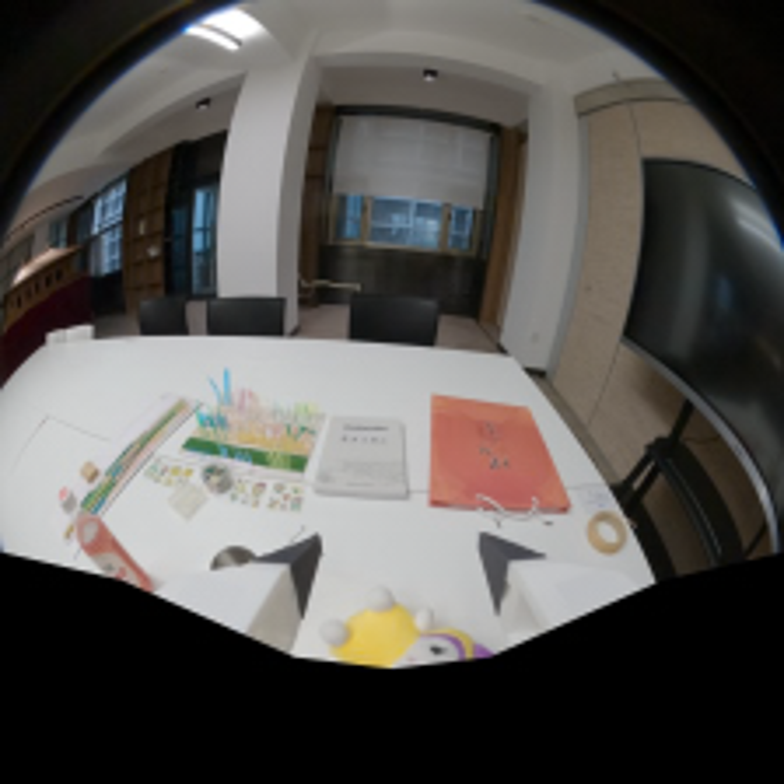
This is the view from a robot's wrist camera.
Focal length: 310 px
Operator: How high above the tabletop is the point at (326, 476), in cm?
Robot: about 1.6 cm
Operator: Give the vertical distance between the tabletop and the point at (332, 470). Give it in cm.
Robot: about 1.6 cm
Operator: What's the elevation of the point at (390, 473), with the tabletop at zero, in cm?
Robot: about 1.8 cm
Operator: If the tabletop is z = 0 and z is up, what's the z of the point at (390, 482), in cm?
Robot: about 1.7 cm
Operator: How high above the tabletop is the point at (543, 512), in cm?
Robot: about 0.0 cm
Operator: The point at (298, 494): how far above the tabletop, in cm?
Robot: about 0.0 cm
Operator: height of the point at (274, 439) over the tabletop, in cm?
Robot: about 2.5 cm
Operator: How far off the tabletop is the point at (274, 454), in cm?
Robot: about 2.2 cm
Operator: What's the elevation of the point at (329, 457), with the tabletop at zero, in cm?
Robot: about 1.6 cm
